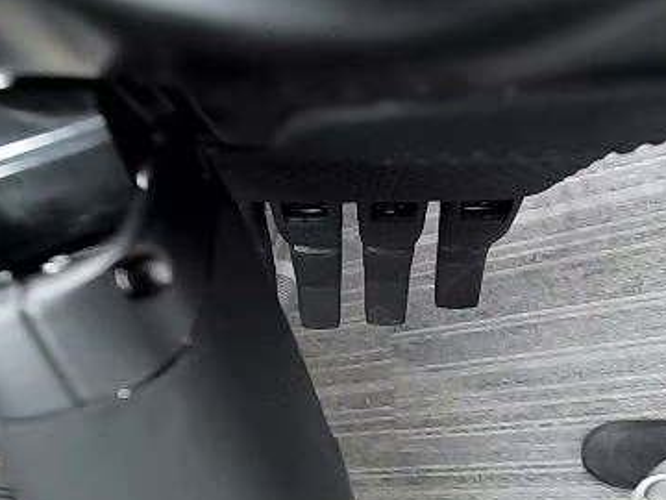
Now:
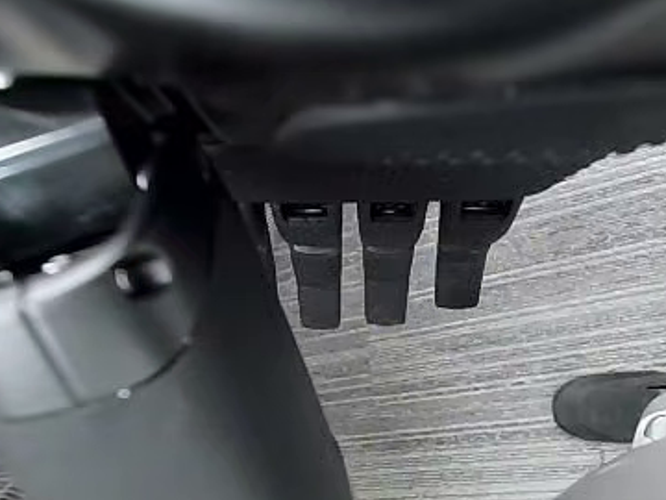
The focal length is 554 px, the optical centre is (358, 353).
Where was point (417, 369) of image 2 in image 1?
[442, 404]
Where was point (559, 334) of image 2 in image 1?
[591, 377]
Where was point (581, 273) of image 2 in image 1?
[615, 316]
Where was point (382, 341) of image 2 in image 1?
[407, 374]
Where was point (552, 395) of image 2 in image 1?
[581, 439]
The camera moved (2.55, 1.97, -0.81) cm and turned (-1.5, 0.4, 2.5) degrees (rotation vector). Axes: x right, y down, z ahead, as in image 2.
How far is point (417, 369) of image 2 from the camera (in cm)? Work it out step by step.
In image 1: (442, 404)
Lens distortion: small
Without the rotation = (442, 404) rotated by (1.5, -0.4, -2.5) degrees = (440, 386)
Disparity in x = 440 - 417 = 23 px
Pixels from centre = 440 - 358 = 82 px
Depth = (focal length · move right - pixels from centre · move ahead) / disparity = (554 · 2.55 - 82 · (-0.81)) / 23 = (1412.7 - (-66.42)) / 23 = 1479.12 / 23 = 64.3 cm
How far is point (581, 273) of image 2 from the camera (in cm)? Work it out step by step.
In image 1: (615, 316)
Lens distortion: small
Without the rotation = (615, 316) rotated by (1.5, -0.4, -2.5) degrees = (609, 290)
Disparity in x = 609 - 581 = 28 px
Pixels from centre = 609 - 358 = 251 px
Depth = (focal length · move right - pixels from centre · move ahead) / disparity = (554 · 2.55 - 251 · (-0.81)) / 28 = (1412.7 - (-203.31)) / 28 = 1616.01 / 28 = 57.7 cm
